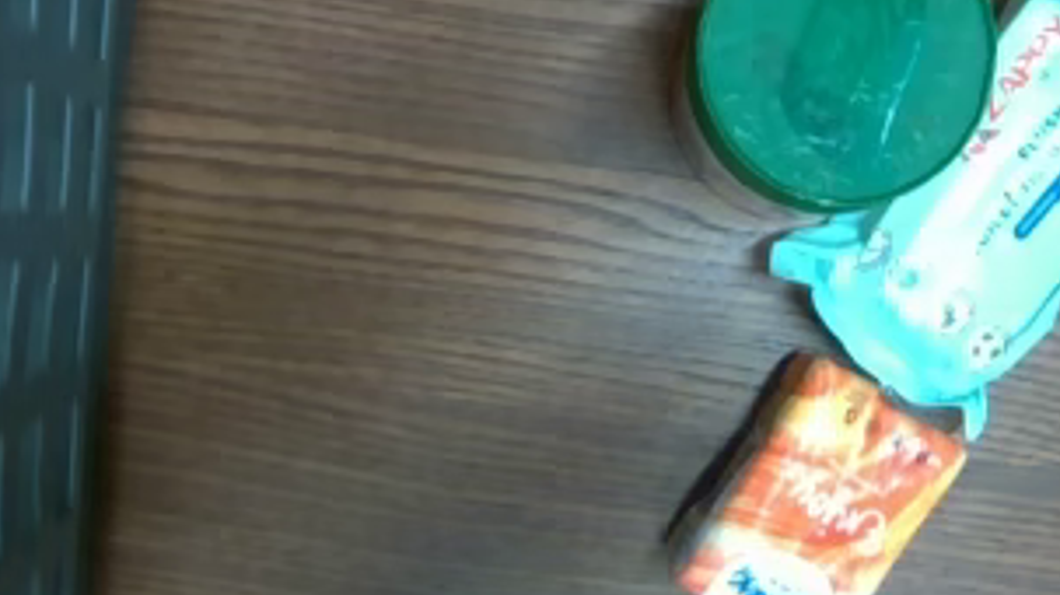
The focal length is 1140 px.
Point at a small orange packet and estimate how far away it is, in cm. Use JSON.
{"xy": [844, 470], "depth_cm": 30.8}
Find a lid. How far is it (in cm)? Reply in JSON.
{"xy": [844, 54], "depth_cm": 24.1}
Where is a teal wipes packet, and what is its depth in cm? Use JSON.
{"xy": [935, 271], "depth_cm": 30.6}
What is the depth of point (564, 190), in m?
0.326
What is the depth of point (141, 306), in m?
0.323
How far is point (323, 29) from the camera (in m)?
0.319
